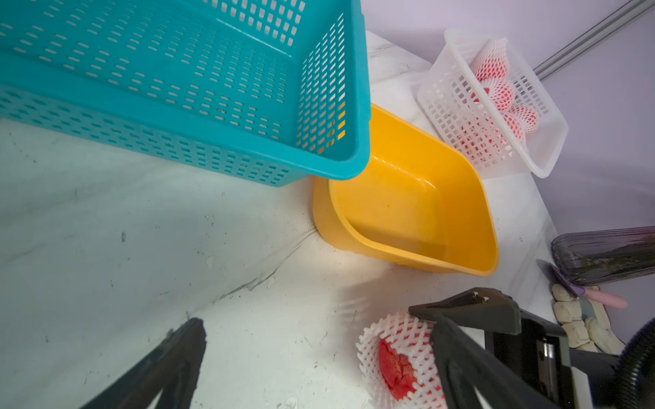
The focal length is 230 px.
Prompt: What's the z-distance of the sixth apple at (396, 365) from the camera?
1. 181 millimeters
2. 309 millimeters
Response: 1.

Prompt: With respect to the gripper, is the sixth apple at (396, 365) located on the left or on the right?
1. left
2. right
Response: 2.

